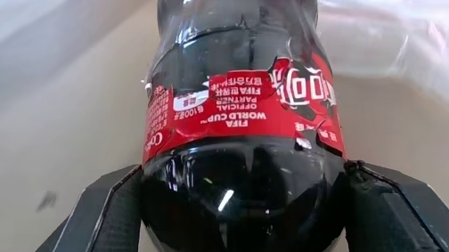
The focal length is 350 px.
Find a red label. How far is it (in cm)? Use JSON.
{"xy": [285, 101], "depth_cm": 8.5}
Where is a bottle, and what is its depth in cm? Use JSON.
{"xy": [243, 147], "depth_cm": 7.9}
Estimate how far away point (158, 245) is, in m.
0.09
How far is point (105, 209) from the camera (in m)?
0.07
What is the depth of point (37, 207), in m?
0.13
